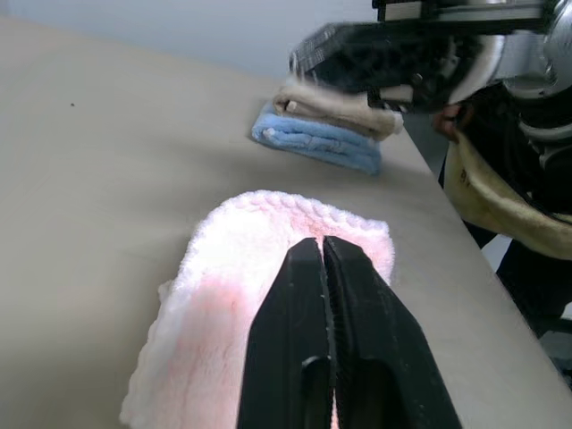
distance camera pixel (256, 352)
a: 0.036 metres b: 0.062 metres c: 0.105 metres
b
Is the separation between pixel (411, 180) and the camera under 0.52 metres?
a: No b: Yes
b
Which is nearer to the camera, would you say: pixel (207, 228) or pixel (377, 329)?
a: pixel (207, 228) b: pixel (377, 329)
b
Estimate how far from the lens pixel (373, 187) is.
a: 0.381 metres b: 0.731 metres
a
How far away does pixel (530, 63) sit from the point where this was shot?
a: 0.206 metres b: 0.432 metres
a
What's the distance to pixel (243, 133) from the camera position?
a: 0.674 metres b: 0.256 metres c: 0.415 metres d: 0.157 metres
c
